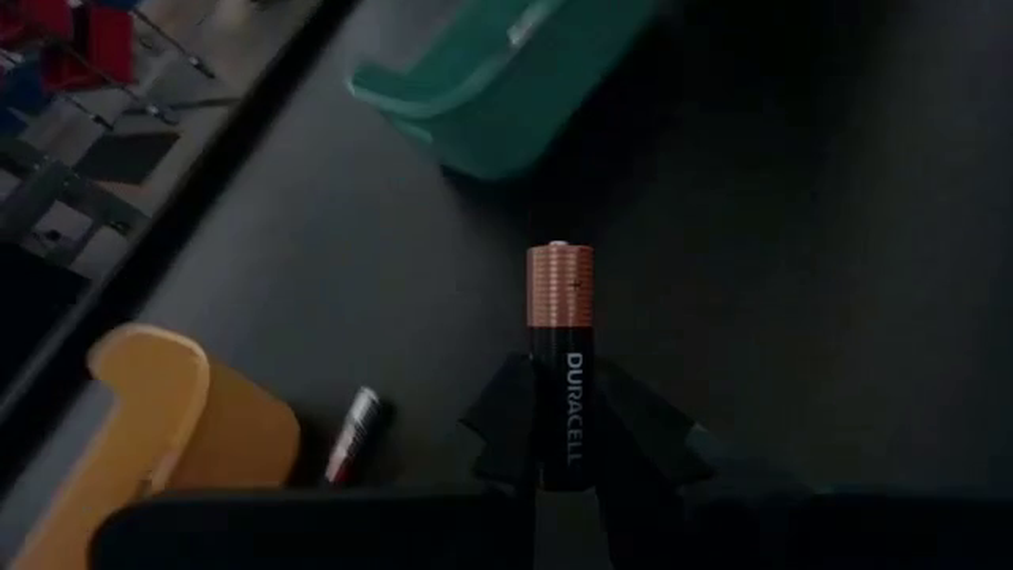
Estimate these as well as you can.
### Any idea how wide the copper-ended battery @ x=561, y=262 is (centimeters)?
1.1cm

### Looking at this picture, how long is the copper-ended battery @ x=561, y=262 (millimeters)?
46mm

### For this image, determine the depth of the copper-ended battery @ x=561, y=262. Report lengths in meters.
0.099m

